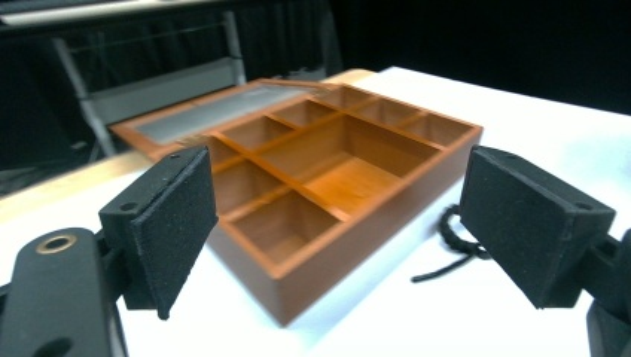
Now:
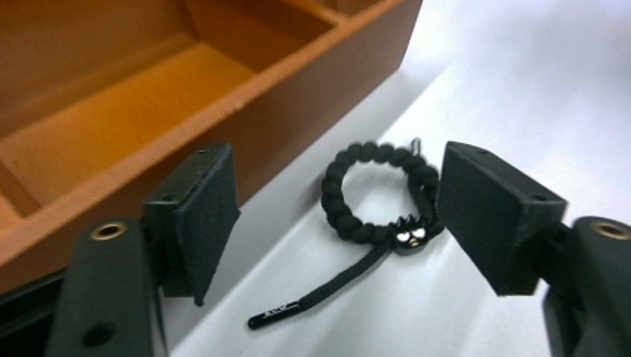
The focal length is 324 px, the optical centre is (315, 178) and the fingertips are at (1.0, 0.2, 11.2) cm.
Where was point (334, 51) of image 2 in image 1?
[441, 161]
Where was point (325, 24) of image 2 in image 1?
[434, 149]
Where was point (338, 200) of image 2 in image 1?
[448, 228]
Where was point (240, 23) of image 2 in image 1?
[384, 148]
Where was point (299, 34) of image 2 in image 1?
[420, 154]
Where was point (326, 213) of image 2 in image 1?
[442, 237]
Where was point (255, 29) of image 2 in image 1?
[392, 151]
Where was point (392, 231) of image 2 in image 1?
[476, 245]
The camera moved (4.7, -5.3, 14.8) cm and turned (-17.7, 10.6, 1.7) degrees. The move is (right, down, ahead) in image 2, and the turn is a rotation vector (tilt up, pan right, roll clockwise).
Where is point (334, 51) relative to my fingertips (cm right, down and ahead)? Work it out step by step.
In image 1: (441, 161)
Lens distortion: small
With the camera's turn undone = (441, 161) rotated by (17.7, -10.6, -1.7) degrees = (379, 56)
Disparity in x = 379 − 334 = 45 px
Pixels from centre = 379 − 315 = 64 px
Depth = (focal length × move right − pixels from centre × move ahead) / disparity = (324 × 4.7 − 64 × 14.8) / 45 = (1522.8 − 947.2) / 45 = 575.6 / 45 = 12.8 cm
Right of the camera = (x − centre x) × depth / focal length = (334 − 315) × 12.8 / 324 = 0.8 cm
Down from the camera = (y − centre y) × depth / focal length = (51 − 178) × 12.8 / 324 = -5.0 cm
Offset = (right, down, depth) − fingertips = (0.8, -5.0, 12.8) − (1.0, 0.2, 11.2) = (-0.2, -5.2, 1.6) cm
Between the fingers? no
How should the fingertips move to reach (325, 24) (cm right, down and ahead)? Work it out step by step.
In image 1: (434, 149)
Lens distortion: small
With the camera's turn undone = (434, 149) rotated by (17.7, -10.6, -1.7) degrees = (373, 43)
Disparity in x = 373 − 325 = 48 px
Pixels from centre = 373 − 315 = 58 px
Depth = (focal length × move right − pixels from centre × move ahead) / disparity = (324 × 4.7 − 58 × 14.8) / 48 = (1522.8 − 858.4) / 48 = 664.4 / 48 = 13.8 cm
Right of the camera = (x − centre x) × depth / focal length = (325 − 315) × 13.8 / 324 = 0.4 cm
Down from the camera = (y − centre y) × depth / focal length = (24 − 178) × 13.8 / 324 = -6.6 cm
Offset = (right, down, depth) − fingertips = (0.4, -6.6, 13.8) − (1.0, 0.2, 11.2) = (-0.6, -6.8, 2.6) cm
Between the fingers? no
